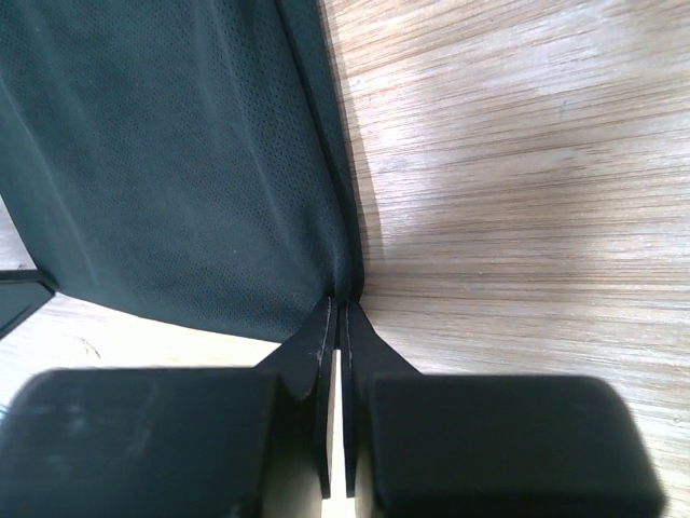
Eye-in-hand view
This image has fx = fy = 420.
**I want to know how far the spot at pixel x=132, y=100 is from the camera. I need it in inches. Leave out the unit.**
6.3

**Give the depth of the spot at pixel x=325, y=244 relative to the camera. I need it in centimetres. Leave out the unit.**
13.9

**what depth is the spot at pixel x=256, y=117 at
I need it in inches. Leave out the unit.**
5.0

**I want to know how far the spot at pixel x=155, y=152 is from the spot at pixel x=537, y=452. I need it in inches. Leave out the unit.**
6.7

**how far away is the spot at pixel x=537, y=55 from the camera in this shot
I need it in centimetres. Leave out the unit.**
9.0

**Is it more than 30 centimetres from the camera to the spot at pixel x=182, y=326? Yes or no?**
No.

